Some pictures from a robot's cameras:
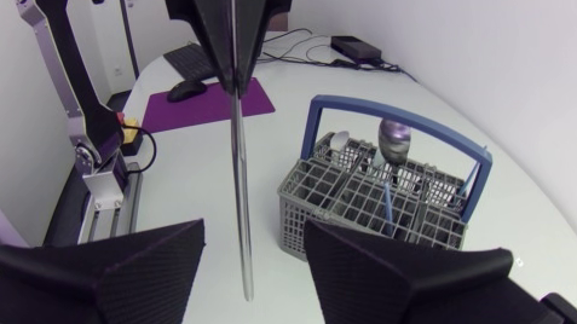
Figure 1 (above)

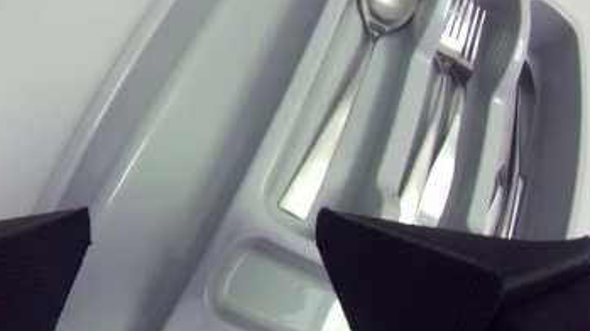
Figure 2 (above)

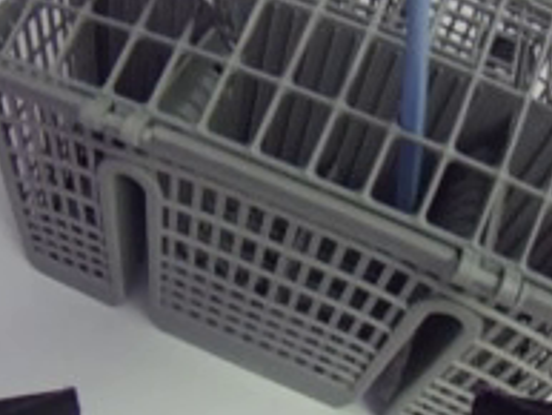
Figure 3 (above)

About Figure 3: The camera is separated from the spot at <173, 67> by 0.179 meters.
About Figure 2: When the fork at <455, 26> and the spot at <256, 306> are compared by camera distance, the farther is the fork at <455, 26>.
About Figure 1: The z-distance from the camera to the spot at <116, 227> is 0.351 meters.
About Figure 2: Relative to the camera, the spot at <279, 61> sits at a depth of 0.240 meters.
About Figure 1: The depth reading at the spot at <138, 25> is 2.191 meters.
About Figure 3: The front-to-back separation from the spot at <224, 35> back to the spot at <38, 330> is 0.062 meters.
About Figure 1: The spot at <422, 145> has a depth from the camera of 0.595 meters.
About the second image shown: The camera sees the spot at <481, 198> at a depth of 0.216 meters.
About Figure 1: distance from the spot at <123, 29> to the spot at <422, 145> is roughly 2.791 meters
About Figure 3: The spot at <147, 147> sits 0.172 meters from the camera.
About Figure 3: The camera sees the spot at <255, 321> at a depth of 0.224 meters.
